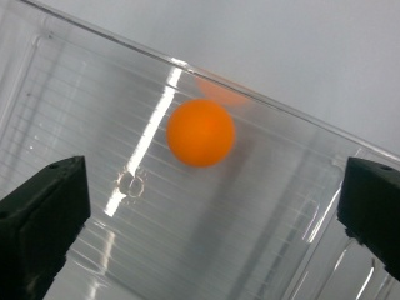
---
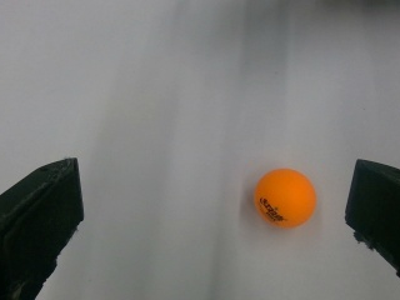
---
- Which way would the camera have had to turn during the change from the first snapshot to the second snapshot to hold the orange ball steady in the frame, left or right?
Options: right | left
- right
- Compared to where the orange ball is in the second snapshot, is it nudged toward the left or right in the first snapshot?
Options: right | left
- left
